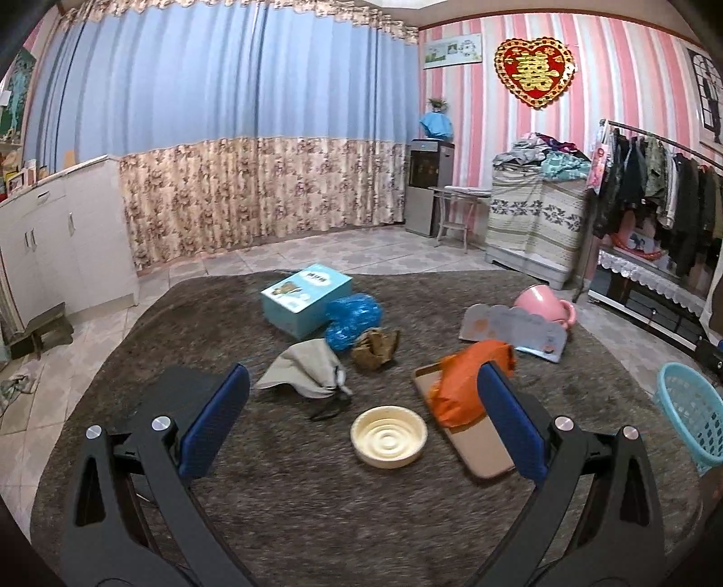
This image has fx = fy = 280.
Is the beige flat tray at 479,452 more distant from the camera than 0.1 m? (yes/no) yes
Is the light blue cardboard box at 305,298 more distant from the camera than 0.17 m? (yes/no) yes
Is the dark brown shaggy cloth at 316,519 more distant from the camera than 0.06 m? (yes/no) yes
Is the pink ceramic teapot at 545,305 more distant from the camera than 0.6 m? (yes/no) no
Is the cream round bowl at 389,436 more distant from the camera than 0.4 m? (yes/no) no
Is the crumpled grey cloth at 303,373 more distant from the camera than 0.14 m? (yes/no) yes
